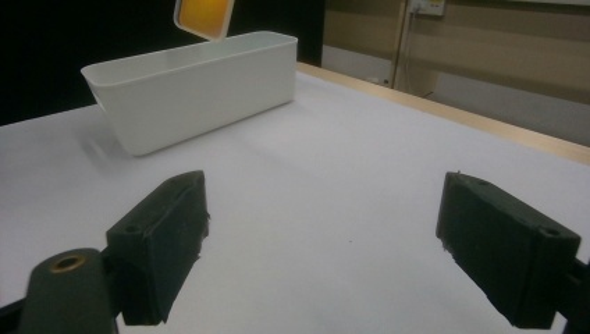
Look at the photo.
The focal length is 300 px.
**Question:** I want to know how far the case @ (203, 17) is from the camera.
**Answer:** About 0.372 m.

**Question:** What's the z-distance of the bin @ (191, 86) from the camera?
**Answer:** It's roughly 0.366 m from the lens.

